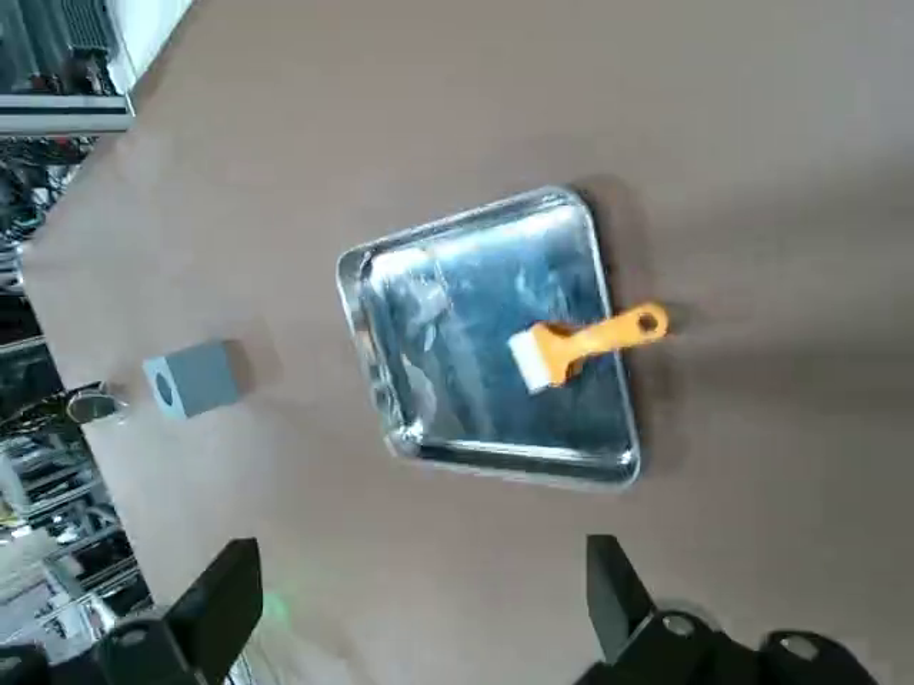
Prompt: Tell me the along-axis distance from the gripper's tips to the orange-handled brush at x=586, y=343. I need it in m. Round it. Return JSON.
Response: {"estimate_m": 0.20}

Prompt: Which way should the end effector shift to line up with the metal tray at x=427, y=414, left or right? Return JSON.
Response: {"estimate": "left"}

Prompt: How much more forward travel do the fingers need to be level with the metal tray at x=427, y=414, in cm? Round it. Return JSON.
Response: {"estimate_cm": 36}

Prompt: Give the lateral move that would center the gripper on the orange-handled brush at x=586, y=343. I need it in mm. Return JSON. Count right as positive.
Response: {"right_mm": 89}

